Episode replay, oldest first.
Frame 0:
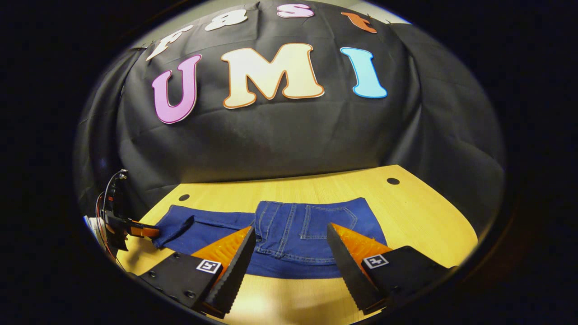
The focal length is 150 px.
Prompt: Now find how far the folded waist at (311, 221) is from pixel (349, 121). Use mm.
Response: 440

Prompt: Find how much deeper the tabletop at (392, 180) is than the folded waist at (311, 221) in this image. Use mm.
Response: 168

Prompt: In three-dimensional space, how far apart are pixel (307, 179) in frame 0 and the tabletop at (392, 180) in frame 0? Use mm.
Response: 363

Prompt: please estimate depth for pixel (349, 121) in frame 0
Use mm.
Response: 507

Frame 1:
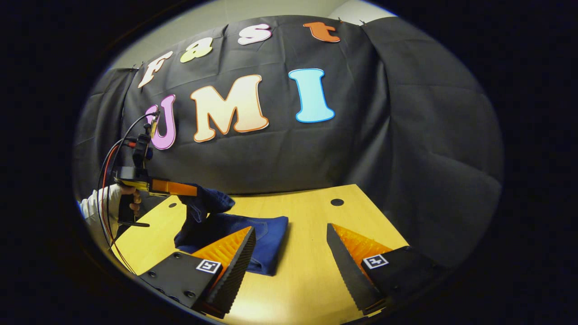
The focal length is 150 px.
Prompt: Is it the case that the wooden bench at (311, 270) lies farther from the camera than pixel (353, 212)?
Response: Nope

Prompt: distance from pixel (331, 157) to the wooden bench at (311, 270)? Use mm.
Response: 535

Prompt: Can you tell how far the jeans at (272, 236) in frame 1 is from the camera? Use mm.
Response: 366

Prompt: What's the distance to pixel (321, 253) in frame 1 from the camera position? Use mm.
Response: 319

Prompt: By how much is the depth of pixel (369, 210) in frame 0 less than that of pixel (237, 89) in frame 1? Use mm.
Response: 236

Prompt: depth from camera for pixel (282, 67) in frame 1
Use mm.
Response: 530

